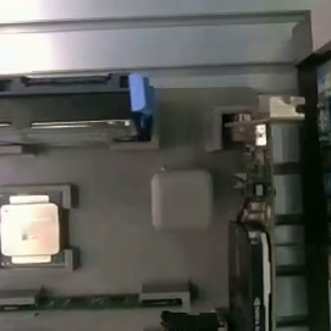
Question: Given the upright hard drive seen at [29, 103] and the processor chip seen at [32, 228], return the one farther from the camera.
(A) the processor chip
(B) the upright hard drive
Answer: (A) the processor chip

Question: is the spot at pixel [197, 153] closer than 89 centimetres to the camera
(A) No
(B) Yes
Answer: (B) Yes

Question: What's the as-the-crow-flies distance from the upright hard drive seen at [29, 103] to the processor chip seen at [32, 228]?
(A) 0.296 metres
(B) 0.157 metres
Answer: (B) 0.157 metres

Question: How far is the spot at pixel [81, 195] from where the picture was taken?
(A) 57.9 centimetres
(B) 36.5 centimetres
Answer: (B) 36.5 centimetres

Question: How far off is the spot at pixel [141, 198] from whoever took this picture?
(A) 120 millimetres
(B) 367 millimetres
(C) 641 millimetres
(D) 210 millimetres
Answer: (B) 367 millimetres

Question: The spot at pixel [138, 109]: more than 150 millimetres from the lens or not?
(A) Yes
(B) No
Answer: (A) Yes

